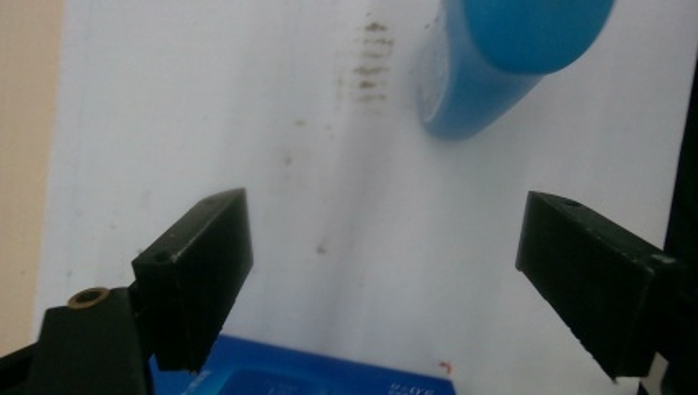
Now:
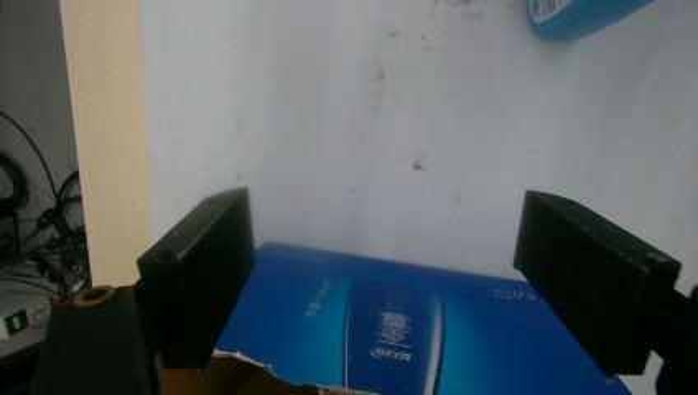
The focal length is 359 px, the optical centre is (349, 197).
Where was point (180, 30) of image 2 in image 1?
[98, 104]
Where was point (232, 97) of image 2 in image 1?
[142, 171]
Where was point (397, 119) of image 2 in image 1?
[302, 202]
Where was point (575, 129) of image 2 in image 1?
[469, 221]
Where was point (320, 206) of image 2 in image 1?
hidden
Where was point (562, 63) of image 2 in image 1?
[453, 160]
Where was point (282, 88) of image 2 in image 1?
[192, 165]
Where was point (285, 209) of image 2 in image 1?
hidden
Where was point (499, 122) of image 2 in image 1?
[399, 211]
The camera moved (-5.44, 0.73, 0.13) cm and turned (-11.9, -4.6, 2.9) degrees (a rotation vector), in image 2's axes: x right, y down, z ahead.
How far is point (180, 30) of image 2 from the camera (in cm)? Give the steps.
Same point in image 1: (98, 104)
Lens distortion: small
Without the rotation = (98, 104) rotated by (11.9, 4.6, -2.9) degrees = (116, 39)
Shift in x = 116 - 180 = -64 px
Pixels from centre = 116 - 349 = -233 px
Depth = (focal length × move right - pixels from centre × move ahead) / shift = (359 × (-5.44) - (-233) × 0.13) / (-64) = (-1952.96 - (-30.29)) / (-64) = -1922.67 / (-64) = 30.0 cm
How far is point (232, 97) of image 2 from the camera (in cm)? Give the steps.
Same point in image 1: (142, 171)
Lens distortion: small
Without the rotation = (142, 171) rotated by (11.9, 4.6, -2.9) degrees = (170, 106)
Shift in x = 170 - 232 = -62 px
Pixels from centre = 170 - 349 = -179 px
Depth = (focal length × move right - pixels from centre × move ahead) / shift = (359 × (-5.44) - (-179) × 0.13) / (-62) = (-1952.96 - (-23.27)) / (-62) = -1929.69 / (-62) = 31.1 cm
